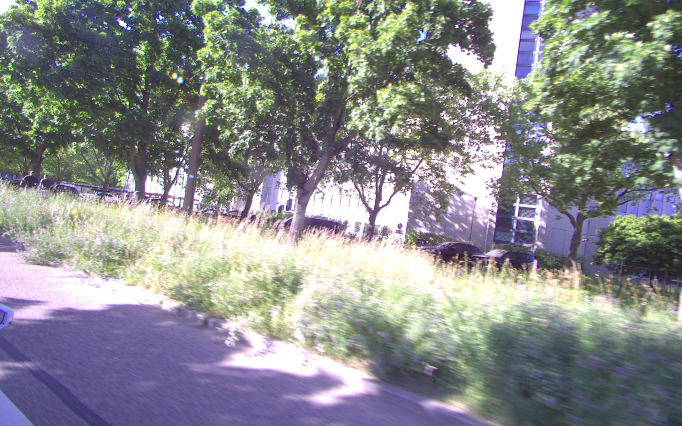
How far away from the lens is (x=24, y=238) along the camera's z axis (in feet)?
21.3

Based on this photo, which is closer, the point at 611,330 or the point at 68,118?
the point at 611,330

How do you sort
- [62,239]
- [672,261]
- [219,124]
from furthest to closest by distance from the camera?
[672,261]
[219,124]
[62,239]

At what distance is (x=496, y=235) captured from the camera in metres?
31.5

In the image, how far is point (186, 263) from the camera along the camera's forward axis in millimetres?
5832

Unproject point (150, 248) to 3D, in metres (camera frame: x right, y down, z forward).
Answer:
(-3.61, 0.47, 6.57)

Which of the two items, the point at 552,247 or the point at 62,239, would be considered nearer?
the point at 62,239

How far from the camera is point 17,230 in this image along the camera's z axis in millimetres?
7664

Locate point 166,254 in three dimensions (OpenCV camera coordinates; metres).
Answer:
(-3.07, 0.54, 6.09)

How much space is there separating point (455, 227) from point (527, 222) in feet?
19.9

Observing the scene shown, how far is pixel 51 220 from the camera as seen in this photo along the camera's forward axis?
8.98m

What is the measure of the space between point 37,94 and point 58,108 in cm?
116

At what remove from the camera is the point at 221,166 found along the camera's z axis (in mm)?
20246

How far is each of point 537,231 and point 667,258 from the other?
841 cm

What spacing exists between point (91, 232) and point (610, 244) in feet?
105

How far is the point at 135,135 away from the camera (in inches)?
633

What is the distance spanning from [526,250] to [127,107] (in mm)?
27952

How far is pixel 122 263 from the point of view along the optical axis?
630 cm

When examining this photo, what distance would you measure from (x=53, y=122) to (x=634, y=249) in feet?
115

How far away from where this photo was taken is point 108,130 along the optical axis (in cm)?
1746

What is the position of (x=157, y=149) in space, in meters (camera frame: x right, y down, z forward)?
(-10.32, -3.90, 19.55)

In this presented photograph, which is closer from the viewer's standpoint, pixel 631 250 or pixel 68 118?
pixel 68 118

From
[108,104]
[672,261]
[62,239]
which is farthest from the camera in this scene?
[672,261]
